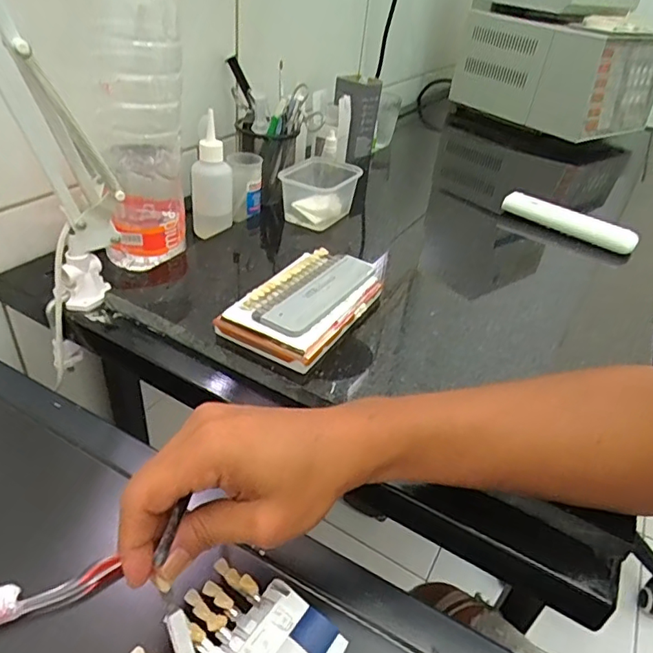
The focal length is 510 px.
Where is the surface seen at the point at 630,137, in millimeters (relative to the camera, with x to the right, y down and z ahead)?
(815, -508, 1376)

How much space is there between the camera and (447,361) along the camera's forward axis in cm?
45.7

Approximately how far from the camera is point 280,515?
268mm

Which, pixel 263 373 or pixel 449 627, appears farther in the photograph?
pixel 263 373

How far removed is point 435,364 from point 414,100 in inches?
46.46

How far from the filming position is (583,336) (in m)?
0.518

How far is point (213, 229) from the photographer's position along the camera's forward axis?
629 mm

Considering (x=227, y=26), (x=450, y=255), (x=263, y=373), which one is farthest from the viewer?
(x=450, y=255)

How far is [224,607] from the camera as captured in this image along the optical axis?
314 mm

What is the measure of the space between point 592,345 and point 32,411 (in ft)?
1.733

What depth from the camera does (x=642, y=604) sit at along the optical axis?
108.9 cm

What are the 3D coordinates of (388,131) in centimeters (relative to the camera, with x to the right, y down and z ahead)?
(12.1, -37.8, 99.5)

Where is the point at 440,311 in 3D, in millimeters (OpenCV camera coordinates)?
(116, -15, 519)

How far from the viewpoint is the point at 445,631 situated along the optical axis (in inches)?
13.29

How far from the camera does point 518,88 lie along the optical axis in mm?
1287

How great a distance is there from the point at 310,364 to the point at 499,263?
4.086 ft

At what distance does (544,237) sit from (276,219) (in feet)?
1.262

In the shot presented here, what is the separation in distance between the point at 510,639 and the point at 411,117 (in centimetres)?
121.6

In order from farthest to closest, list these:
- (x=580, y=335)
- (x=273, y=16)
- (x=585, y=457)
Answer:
1. (x=273, y=16)
2. (x=580, y=335)
3. (x=585, y=457)

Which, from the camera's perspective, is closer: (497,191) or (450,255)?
(497,191)

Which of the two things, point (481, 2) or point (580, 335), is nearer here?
point (580, 335)

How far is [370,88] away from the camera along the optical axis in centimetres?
84.9

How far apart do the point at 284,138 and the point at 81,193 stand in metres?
0.321
